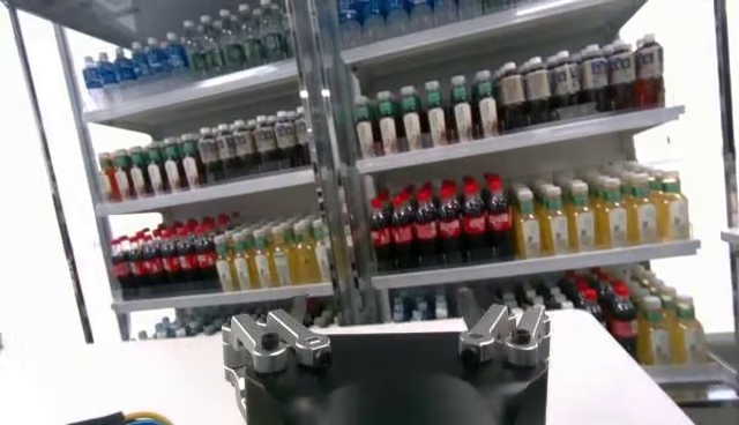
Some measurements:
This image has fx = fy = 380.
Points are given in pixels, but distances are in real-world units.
- line length the point at (523, 91) to the point at (35, 110): 61.3 inches
- greater camera distance (the point at (523, 91), the point at (658, 141)): The point at (658, 141)
- estimated depth of the point at (483, 202): 43.8 inches
- real distance the point at (381, 29) to the point at (658, 141): 39.9 inches
- closest to lens, the point at (607, 364) or the point at (681, 232): The point at (607, 364)
- the point at (35, 110) distance from viewpoint: 49.4 inches
- camera range to the point at (381, 29): 46.6 inches
